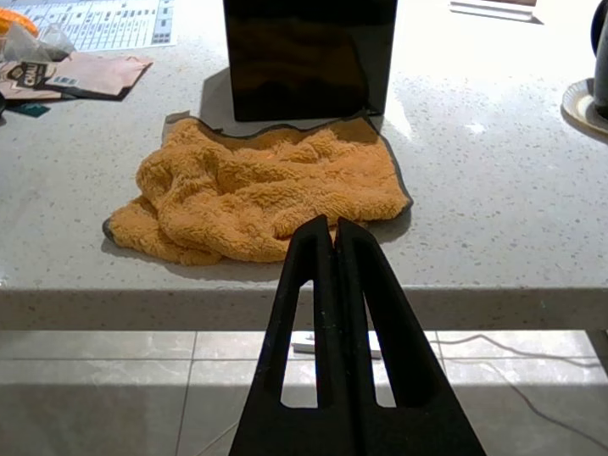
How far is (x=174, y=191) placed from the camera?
1.161ft

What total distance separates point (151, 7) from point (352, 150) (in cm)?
43.7

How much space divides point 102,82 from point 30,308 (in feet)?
0.968

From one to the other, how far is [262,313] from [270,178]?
0.093 metres

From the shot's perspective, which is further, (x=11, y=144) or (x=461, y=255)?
(x=11, y=144)

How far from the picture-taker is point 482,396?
53.22 inches

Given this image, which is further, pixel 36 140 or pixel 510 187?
pixel 36 140

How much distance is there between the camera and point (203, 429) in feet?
4.342

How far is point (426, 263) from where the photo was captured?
1.141 ft

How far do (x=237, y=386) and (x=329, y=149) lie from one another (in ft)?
3.608

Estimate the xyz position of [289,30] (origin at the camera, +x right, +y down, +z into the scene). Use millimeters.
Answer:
(-12, -155, 443)

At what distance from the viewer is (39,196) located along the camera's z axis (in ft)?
1.328

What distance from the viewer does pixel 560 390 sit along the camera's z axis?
1.362m

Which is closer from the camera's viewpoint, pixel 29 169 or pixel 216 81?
pixel 29 169

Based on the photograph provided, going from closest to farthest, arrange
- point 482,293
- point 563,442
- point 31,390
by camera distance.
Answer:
1. point 482,293
2. point 563,442
3. point 31,390

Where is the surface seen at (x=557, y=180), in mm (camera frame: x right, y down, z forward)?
(190, -35, 421)

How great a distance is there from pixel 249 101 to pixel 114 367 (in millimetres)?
1198

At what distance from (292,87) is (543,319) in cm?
27.1

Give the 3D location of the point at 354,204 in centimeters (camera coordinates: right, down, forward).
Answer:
(3.2, -1.5, 35.4)

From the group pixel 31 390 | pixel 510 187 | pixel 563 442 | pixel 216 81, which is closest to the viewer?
pixel 510 187

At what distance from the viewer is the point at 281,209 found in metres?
0.351

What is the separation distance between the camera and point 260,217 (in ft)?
1.132

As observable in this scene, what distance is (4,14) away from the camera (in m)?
0.607
